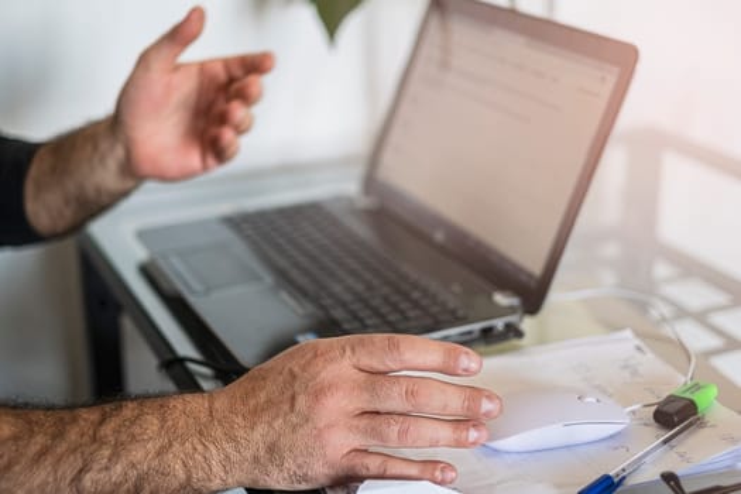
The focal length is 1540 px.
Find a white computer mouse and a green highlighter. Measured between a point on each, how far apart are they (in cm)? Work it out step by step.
White computer mouse: pixel (553, 419), depth ~ 115.4 cm
Green highlighter: pixel (685, 402), depth ~ 118.7 cm
Gap in the image plane ~ 10.5 cm
Depth gap = 118.7 - 115.4 = 3.3 cm
Distance = sqrt(gap in the image plane**2 + depth gap**2) = sqrt(10.5**2 + 3.3**2) = 11.0 cm
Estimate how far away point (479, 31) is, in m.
1.505
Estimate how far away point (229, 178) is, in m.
1.758
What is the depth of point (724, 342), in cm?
134.1
